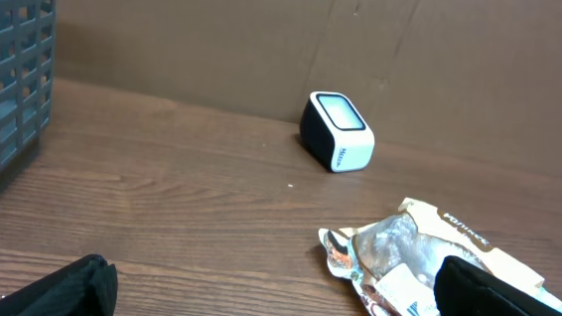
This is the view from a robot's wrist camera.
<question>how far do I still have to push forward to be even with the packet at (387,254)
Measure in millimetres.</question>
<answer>180</answer>
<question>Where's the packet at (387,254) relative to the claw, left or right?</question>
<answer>right</answer>
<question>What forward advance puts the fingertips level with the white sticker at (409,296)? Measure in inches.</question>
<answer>5.2</answer>
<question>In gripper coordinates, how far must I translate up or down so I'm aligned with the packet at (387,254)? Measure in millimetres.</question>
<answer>down: 158</answer>
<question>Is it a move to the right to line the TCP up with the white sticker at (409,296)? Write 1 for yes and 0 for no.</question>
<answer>1</answer>
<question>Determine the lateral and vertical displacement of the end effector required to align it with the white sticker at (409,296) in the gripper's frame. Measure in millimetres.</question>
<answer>right: 129 and down: 163</answer>
